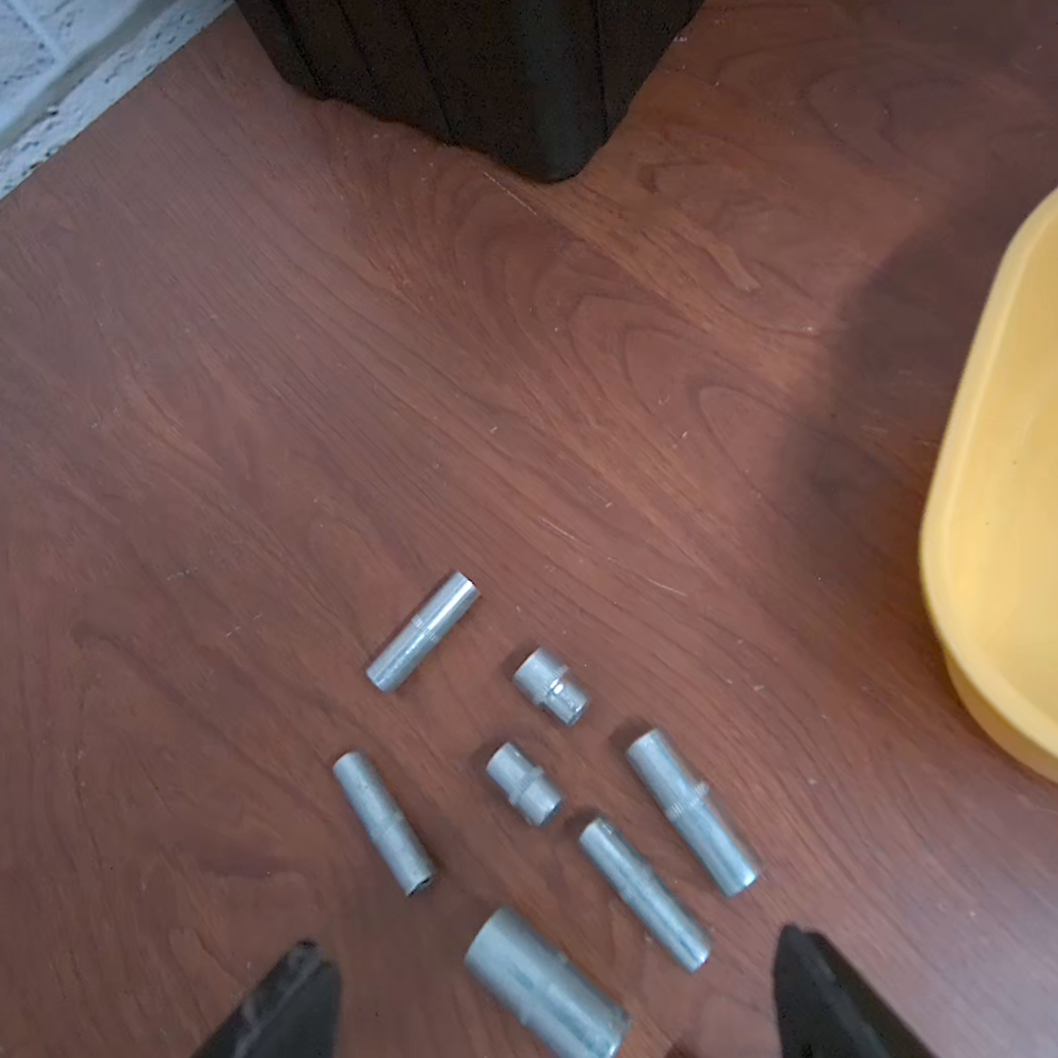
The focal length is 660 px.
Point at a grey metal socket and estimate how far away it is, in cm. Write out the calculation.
Position in the image: (448, 603)
Edges: (375, 685), (469, 581)
Apparent size = √((469 − 375)² + (685 − 581)²) = 140 px
Physical size ≈ 4.6 cm
Depth = focal length × physical size ÷ apparent size = 660 × 4.6 ÷ 140 = 21.7 cm
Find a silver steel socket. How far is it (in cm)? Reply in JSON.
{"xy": [618, 861], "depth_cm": 19.5}
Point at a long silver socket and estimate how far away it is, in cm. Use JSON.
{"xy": [572, 1017], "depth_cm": 18.0}
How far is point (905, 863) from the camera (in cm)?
18.9
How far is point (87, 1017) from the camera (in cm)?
22.0
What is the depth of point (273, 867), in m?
0.223
